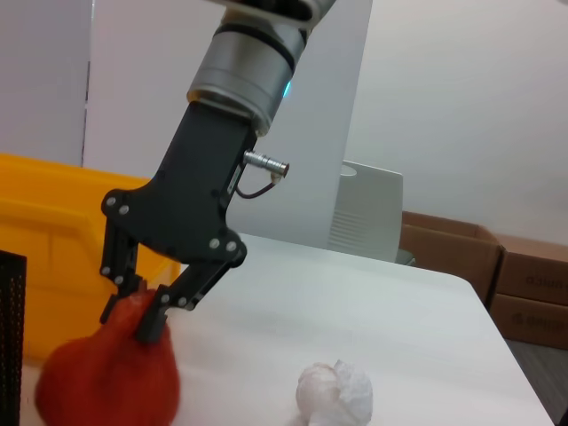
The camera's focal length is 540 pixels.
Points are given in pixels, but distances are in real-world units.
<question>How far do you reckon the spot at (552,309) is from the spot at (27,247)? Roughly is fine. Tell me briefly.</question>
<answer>About 2.6 metres apart.</answer>
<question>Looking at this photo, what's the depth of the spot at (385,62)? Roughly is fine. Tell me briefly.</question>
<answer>Estimated at 2.6 metres.</answer>
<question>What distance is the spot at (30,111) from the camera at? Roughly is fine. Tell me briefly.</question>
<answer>0.7 metres or so.</answer>
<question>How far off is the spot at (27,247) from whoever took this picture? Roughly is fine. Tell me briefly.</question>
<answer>Somewhere near 0.4 metres.</answer>
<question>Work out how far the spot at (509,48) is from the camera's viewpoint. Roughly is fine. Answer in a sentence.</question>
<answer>I'd estimate 2.6 metres.</answer>
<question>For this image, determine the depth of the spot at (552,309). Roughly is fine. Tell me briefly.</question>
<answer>Approximately 2.5 metres.</answer>
